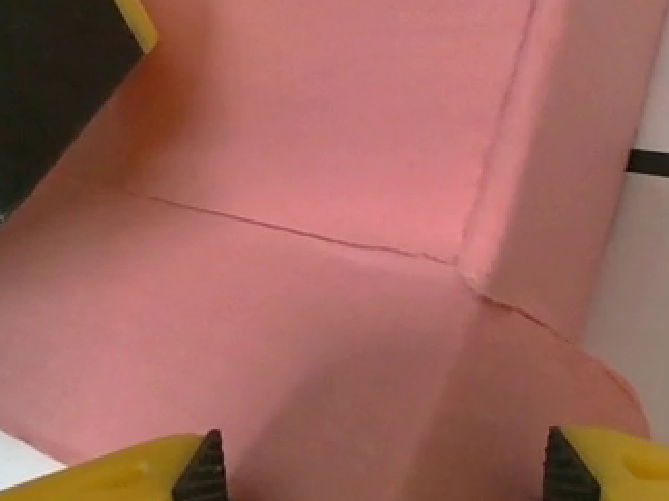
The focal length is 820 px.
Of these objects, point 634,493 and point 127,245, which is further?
point 127,245

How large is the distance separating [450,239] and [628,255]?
4.4 cm

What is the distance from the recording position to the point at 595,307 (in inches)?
5.04

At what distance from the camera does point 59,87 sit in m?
0.11

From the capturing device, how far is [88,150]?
14.1 centimetres

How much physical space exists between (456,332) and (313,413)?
0.02 meters

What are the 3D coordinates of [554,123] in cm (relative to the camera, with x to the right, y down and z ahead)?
(2.8, -1.6, 10.3)

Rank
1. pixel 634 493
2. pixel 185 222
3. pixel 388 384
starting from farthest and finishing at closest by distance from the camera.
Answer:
pixel 185 222 → pixel 388 384 → pixel 634 493

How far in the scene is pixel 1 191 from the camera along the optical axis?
96mm

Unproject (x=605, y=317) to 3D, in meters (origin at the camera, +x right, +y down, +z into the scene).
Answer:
(0.042, 0.010, 0.127)

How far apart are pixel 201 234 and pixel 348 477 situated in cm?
4.2

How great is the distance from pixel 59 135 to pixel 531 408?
0.225 ft

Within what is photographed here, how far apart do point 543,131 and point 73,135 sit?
2.38 inches

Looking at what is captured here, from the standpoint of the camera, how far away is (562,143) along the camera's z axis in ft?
0.35

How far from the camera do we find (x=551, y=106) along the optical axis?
10.2 centimetres

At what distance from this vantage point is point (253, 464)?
99 mm

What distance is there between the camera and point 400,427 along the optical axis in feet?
0.30

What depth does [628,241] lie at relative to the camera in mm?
128

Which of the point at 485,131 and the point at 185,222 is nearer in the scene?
the point at 485,131

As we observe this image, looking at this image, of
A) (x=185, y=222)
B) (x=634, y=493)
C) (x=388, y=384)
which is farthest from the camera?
(x=185, y=222)

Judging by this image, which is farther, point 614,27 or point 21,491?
point 614,27

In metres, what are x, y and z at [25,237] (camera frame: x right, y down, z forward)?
(-0.052, -0.003, 0.141)

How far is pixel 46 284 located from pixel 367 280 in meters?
0.06
